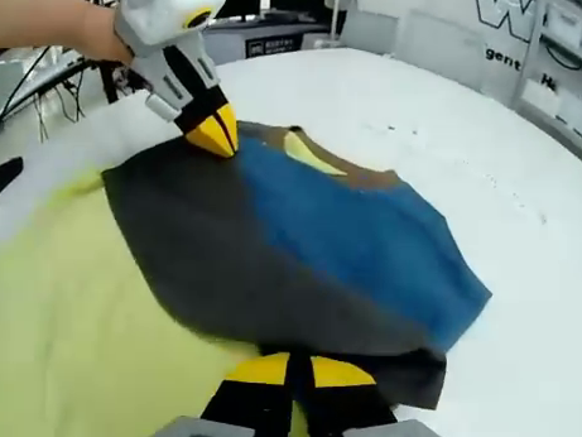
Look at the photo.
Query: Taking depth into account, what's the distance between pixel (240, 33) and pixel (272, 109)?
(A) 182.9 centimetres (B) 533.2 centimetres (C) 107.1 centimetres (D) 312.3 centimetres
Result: (A)
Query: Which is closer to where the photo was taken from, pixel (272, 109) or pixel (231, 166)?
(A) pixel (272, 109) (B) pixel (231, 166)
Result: (B)
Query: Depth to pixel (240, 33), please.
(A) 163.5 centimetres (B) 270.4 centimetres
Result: (A)
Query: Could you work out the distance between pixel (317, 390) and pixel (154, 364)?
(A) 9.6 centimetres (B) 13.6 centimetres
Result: (A)
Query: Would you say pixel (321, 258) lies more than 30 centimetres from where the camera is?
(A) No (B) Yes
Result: (A)
